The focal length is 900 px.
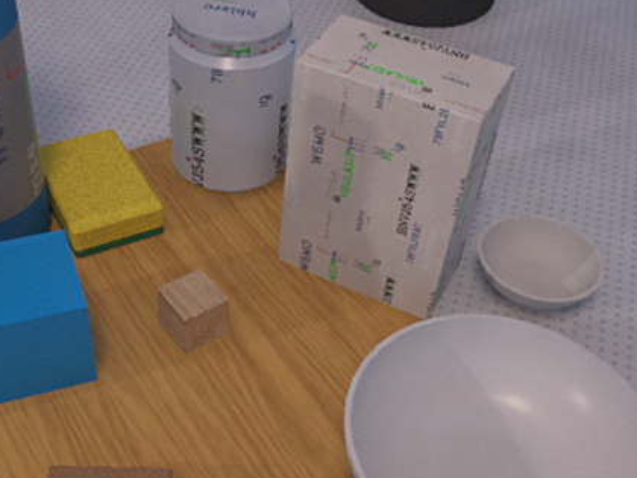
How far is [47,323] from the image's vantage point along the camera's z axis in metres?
0.46

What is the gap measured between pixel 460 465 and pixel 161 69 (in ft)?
1.40

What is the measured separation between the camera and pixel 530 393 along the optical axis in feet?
1.68

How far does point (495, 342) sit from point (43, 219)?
0.963 ft

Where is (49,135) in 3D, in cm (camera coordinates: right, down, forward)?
(-20.4, -7.8, 67.0)

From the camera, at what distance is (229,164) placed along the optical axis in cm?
61.4

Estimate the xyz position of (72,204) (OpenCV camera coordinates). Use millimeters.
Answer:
(-161, -23, 577)

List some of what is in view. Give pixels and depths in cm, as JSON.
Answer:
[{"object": "bowl", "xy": [539, 261], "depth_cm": 61.0}, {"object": "cube", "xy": [193, 310], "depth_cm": 51.2}]

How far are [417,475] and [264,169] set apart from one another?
24.9cm

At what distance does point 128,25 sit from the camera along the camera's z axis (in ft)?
2.61

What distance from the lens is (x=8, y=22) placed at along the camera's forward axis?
476mm

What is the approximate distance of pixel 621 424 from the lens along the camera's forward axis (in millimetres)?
481

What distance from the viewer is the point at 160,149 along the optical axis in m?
0.67

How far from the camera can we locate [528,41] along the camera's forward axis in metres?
0.83
